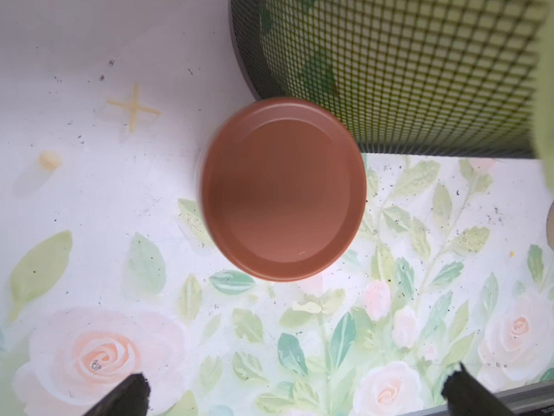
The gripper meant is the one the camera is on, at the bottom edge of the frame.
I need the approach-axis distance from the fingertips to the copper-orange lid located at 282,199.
about 7 centimeters
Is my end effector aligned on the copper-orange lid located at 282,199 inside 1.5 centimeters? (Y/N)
N
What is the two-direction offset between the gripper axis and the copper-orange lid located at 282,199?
left: 1 centimeter, up: 3 centimeters
